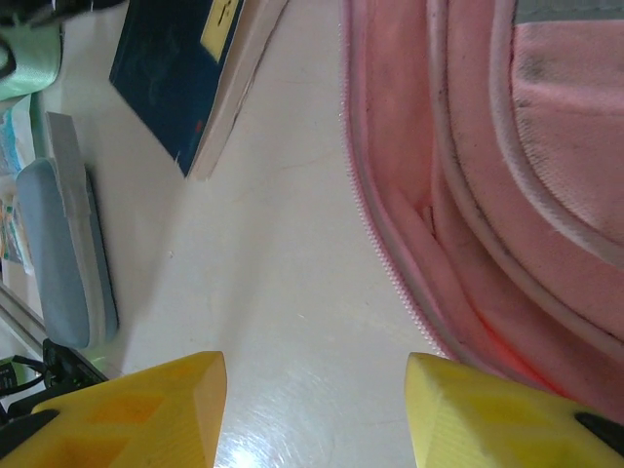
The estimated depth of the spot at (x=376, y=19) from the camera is 12.8 centimeters.
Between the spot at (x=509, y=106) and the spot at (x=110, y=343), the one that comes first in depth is the spot at (x=509, y=106).
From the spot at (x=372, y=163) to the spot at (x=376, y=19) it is 4.8 centimeters.
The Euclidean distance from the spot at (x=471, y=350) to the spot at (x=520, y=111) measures 6.3 centimeters.
